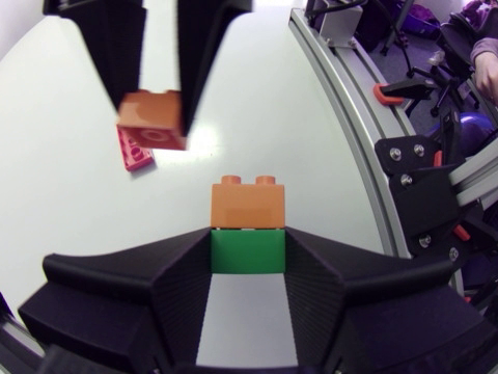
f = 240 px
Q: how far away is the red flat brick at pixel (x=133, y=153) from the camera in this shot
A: 0.231 m.
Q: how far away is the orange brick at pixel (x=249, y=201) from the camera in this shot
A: 0.104 m.
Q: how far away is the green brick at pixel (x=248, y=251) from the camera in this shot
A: 0.097 m.
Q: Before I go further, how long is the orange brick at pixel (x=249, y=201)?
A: 0.032 m.
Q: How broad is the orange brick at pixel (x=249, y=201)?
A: 0.019 m.
